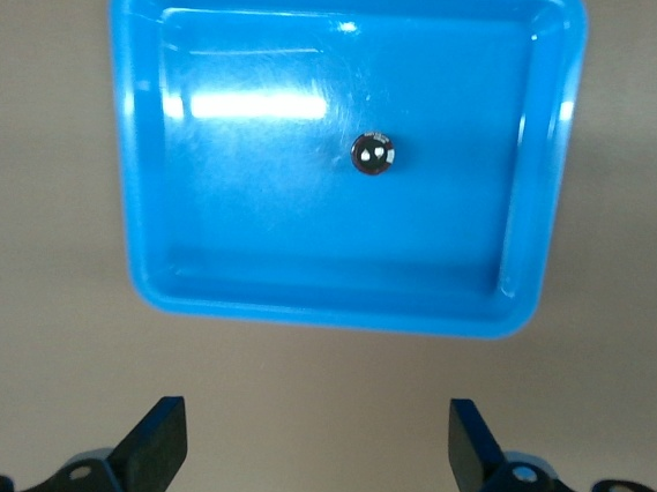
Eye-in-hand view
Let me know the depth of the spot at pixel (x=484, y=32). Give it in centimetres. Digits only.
32.9
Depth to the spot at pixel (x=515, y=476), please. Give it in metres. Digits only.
0.101
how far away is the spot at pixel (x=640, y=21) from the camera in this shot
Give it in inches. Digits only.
12.6
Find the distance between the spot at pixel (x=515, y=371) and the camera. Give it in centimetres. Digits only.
39.7
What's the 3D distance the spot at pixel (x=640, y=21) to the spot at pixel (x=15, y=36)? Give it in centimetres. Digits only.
47.5
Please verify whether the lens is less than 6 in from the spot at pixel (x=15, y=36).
no
